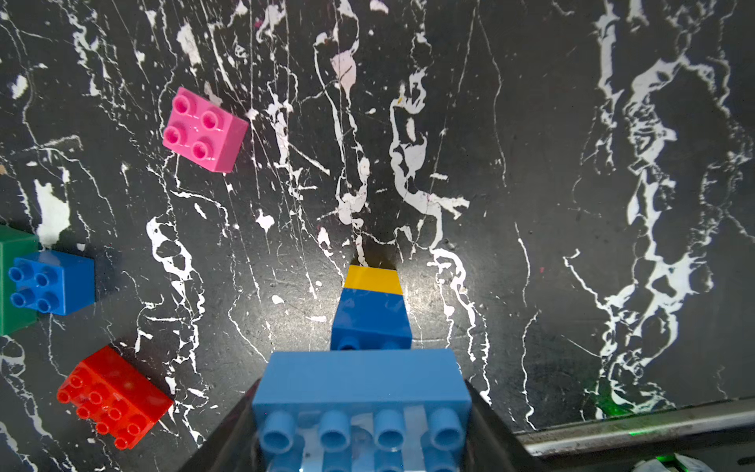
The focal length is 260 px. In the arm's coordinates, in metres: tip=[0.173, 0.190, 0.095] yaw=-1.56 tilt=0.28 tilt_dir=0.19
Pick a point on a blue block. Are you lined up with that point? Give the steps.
Blue block: at (374, 310)
Where the gripper would land: (368, 390)
Offset right in the picture ≈ 0.001 m
Offset up in the picture ≈ 0.013 m
Picture right, in the arm's axes = (cos(yaw), sin(yaw)) = (cos(-1.56), sin(-1.56)) = (0.011, -1.000)
Picture up, in the arm's axes = (-sin(yaw), cos(yaw)) = (1.000, 0.011)
Move = offset right × picture right + offset up × picture up = 0.001 × (0.011, -1.000) + 0.013 × (1.000, 0.011) = (0.013, -0.001) m
Goal = tip + move = (0.173, 0.190) + (0.013, -0.001) = (0.186, 0.189) m
Length of the move = √(0.013² + (-0.001)²) = 0.013 m
Lined up (within 0.02 m)? 0.013 < 0.02, so yes
